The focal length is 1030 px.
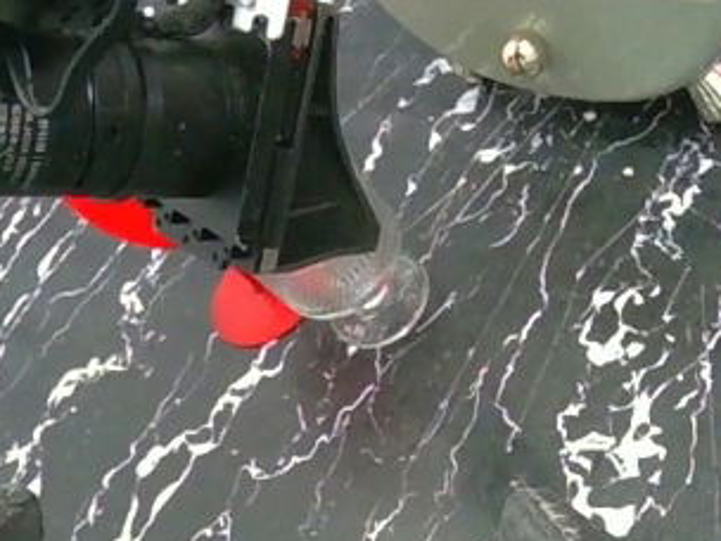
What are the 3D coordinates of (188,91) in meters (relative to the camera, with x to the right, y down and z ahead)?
(-0.057, -0.058, 0.345)

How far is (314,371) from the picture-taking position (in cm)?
54.1

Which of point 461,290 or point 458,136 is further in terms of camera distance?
point 458,136

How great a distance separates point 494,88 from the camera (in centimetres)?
60.2

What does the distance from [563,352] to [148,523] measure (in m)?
0.23

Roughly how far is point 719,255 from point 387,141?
22.3 centimetres

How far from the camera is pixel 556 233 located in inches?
20.36

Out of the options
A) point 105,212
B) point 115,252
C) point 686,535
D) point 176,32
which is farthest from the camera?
point 115,252

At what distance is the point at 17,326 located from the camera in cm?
69.9

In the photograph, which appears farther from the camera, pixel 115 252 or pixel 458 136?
pixel 115 252

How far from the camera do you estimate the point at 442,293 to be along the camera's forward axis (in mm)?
530

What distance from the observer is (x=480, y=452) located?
462mm

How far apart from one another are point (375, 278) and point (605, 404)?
0.388ft

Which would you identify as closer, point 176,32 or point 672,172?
point 176,32

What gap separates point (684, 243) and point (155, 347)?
30.9 cm

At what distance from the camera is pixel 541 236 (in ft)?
1.71

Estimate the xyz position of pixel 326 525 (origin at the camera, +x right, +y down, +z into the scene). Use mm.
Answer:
(-17, 121, 478)

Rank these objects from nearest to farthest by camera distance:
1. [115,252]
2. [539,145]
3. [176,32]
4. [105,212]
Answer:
1. [176,32]
2. [105,212]
3. [539,145]
4. [115,252]

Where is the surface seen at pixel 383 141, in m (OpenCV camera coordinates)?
(0.013, -0.075, 0.623)

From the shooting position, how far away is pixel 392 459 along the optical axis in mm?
483

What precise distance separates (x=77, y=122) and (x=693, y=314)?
0.902 ft

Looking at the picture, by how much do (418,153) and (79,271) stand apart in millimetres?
254

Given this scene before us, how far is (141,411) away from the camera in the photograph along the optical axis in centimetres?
58.9
